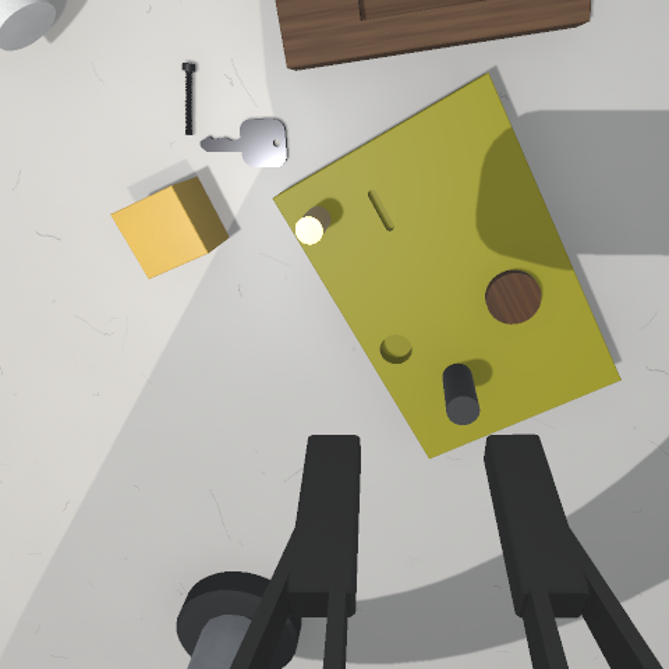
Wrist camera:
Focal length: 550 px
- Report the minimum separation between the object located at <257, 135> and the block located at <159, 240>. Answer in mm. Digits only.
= 14
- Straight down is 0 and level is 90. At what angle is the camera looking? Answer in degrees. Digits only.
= 24
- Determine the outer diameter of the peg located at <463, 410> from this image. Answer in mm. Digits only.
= 16
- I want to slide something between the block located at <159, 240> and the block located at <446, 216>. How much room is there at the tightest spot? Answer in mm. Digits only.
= 38
